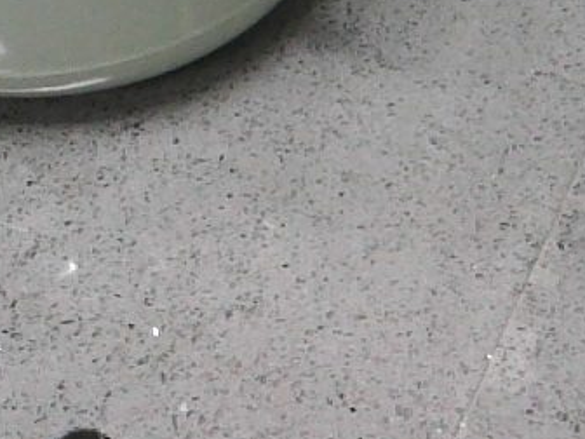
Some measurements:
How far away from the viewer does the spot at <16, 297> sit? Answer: 31.1 cm
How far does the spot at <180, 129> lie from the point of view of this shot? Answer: 34.9 cm
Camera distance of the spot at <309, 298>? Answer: 30.7 cm
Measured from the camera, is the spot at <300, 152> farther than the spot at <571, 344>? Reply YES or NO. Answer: YES
